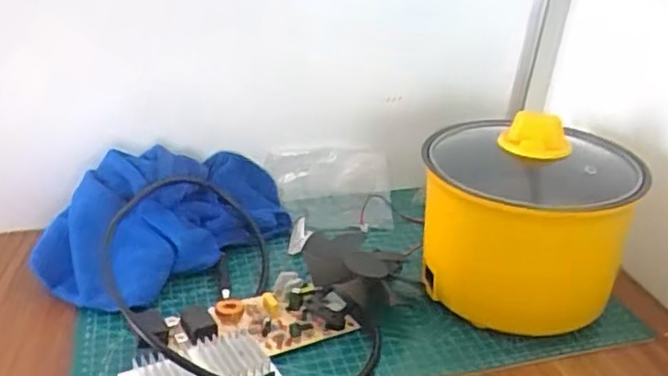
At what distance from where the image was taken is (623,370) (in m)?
0.51

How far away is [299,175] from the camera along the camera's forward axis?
72.1 centimetres

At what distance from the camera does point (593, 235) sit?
462 mm

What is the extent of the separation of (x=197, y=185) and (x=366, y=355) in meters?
0.23

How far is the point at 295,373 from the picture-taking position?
0.48 m

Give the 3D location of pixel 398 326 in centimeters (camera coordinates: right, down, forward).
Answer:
(5.2, 11.3, 52.9)

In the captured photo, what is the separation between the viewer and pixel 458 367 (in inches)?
19.66

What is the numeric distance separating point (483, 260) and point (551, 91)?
1.093 ft

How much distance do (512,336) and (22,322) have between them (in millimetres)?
402

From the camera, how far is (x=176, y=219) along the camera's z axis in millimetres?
594

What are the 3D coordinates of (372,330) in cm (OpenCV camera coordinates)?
(3.1, 11.5, 52.3)

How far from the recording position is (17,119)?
1168 mm

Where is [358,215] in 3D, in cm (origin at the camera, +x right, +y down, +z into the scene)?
(2.6, 2.9, 68.8)

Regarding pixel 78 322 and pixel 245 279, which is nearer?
pixel 78 322

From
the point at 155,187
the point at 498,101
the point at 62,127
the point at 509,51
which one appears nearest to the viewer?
the point at 155,187

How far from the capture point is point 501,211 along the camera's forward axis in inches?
18.53

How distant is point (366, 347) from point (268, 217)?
0.647 ft

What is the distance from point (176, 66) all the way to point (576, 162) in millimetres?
692

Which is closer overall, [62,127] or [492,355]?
[492,355]

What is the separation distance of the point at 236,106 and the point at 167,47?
0.441 feet

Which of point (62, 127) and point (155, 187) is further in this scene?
point (62, 127)

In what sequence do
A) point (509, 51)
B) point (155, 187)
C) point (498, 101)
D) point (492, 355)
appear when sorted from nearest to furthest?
point (492, 355), point (155, 187), point (509, 51), point (498, 101)

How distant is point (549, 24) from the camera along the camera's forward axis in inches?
27.88
